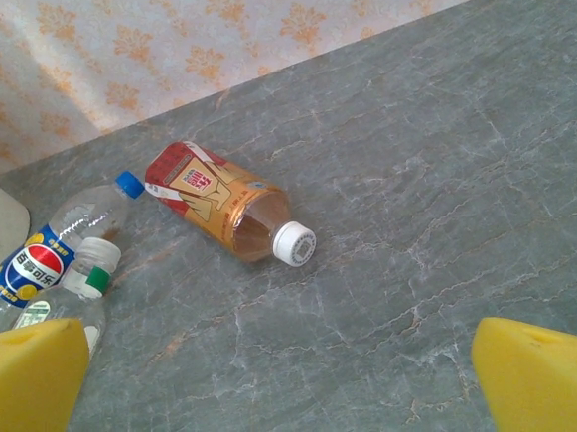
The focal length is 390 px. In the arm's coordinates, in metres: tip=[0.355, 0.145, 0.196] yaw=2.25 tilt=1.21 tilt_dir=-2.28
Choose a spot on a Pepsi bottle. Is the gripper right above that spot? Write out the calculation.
Pepsi bottle: at (46, 253)
Spot straight below the gripper: below the picture
Gap right in the picture ≈ -0.313 m
Gap up in the picture ≈ 0.171 m
Picture right, in the arm's axes = (cos(yaw), sin(yaw)) = (cos(2.25), sin(2.25)) = (-0.628, 0.778)
Picture up, in the arm's axes = (-sin(yaw), cos(yaw)) = (-0.778, -0.628)
Move = gap right × picture right + gap up × picture up = -0.313 × (-0.628, 0.778) + 0.171 × (-0.778, -0.628) = (0.064, -0.351) m
New position = tip + move = (0.355, 0.145) + (0.064, -0.351) = (0.419, -0.206) m
Distance to move = √(0.064² + (-0.351)²) = 0.357 m
Lined up (within 0.02 m)? 0.357 ≥ 0.02, so no
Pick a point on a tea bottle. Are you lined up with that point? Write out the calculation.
Tea bottle: at (219, 209)
Spot straight below the gripper: below the picture
Gap right in the picture ≈ -0.102 m
Gap up in the picture ≈ 0.152 m
Picture right, in the arm's axes = (cos(yaw), sin(yaw)) = (cos(2.25), sin(2.25)) = (-0.628, 0.778)
Picture up, in the arm's axes = (-sin(yaw), cos(yaw)) = (-0.778, -0.628)
Move = gap right × picture right + gap up × picture up = -0.102 × (-0.628, 0.778) + 0.152 × (-0.778, -0.628) = (-0.054, -0.175) m
New position = tip + move = (0.355, 0.145) + (-0.054, -0.175) = (0.301, -0.030) m
Distance to move = √((-0.054)² + (-0.175)²) = 0.183 m
Lined up (within 0.02 m)? 0.183 ≥ 0.02, so no
